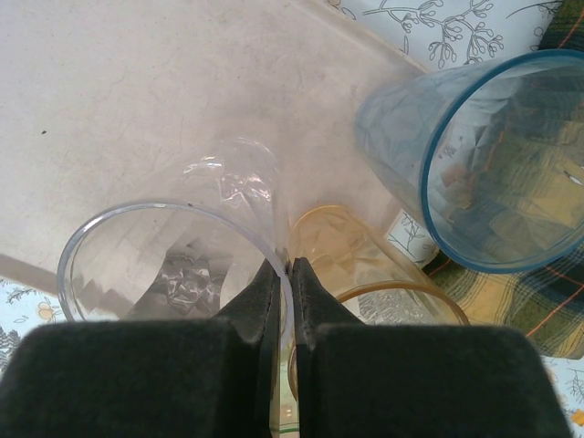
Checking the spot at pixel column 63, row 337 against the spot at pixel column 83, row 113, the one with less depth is the spot at pixel column 63, row 337.
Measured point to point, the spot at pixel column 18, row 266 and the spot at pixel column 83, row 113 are 0.13 m apart.
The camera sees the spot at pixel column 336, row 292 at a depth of 0.15 m.
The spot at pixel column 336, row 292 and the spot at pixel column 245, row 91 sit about 0.16 m from each other.
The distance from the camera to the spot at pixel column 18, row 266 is 0.27 m.
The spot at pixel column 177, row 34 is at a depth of 0.23 m.
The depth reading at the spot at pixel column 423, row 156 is 0.12 m.
